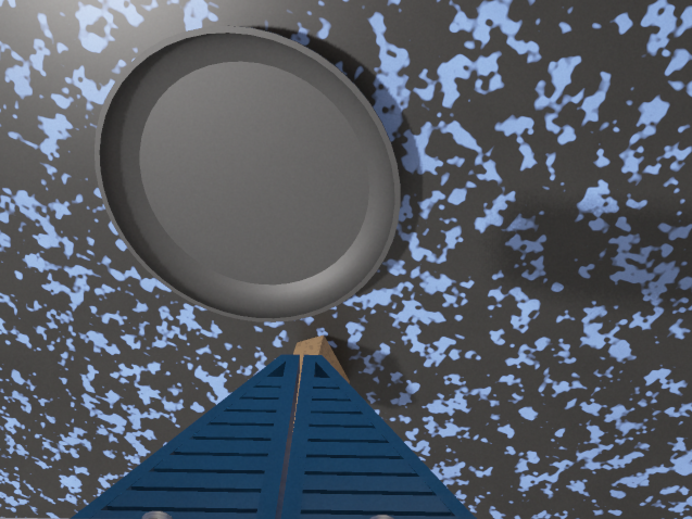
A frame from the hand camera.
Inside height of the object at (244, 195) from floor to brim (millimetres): 13
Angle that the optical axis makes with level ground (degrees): 60
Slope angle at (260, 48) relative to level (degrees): 35
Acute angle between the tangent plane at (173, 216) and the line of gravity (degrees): 90
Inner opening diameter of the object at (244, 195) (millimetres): 137
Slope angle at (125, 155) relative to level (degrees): 32
